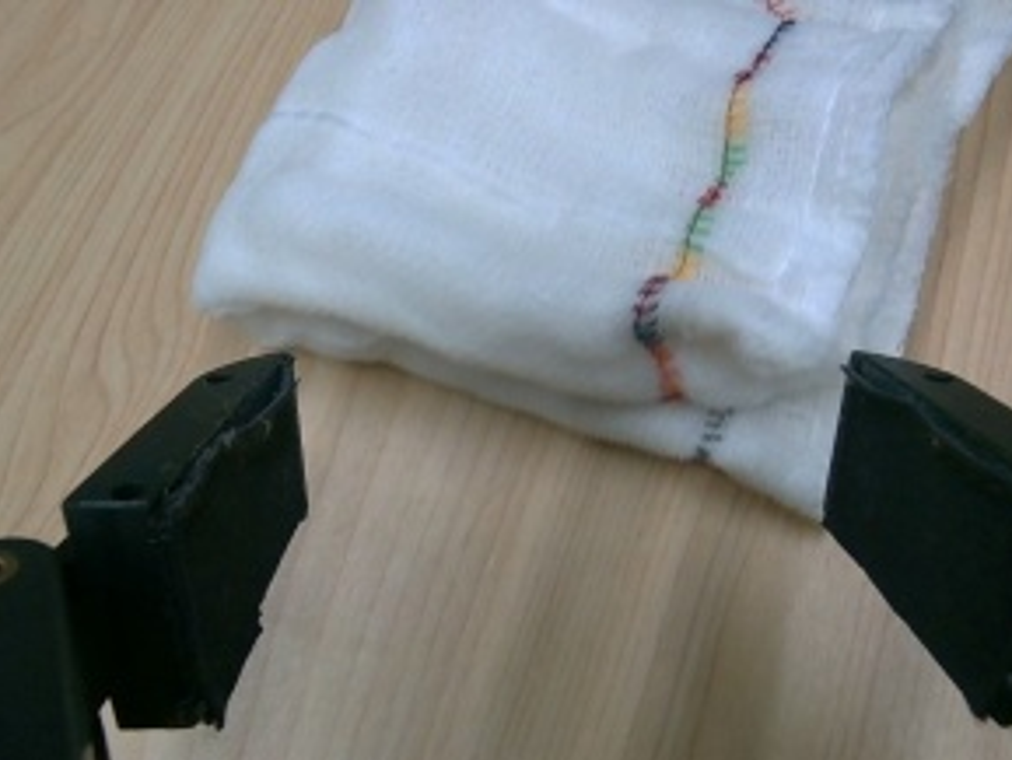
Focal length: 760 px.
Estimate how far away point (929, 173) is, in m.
0.143
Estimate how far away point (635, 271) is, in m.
0.128
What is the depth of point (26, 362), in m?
0.181
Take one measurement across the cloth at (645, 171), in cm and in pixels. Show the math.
Physical size ≈ 13.2 cm
Edges: (302, 63), (923, 259)
Apparent size = √((923 - 302)² + (259 - 63)²) = 651 px
